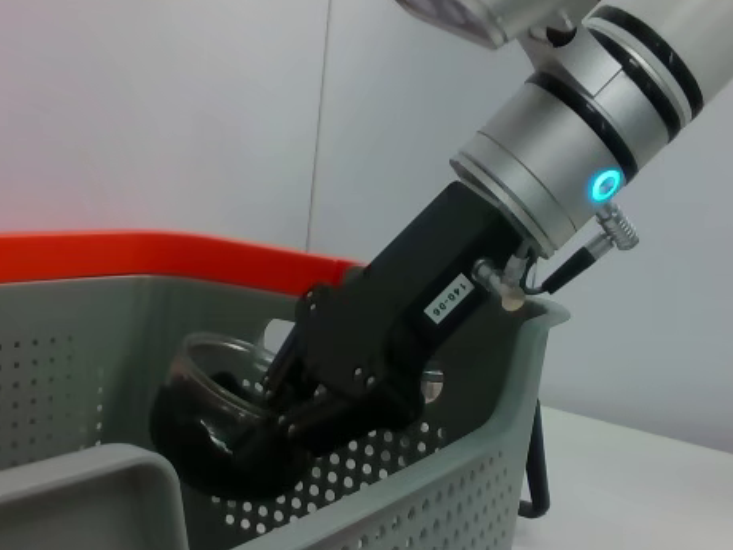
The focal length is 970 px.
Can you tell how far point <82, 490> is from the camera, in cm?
Point <82, 490> sits about 18.3 cm away.
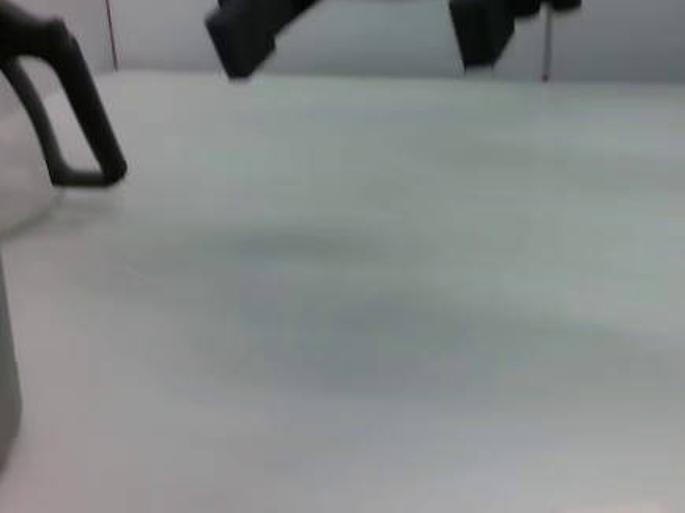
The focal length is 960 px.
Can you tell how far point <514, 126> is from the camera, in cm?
Point <514, 126> sits about 67.4 cm away.
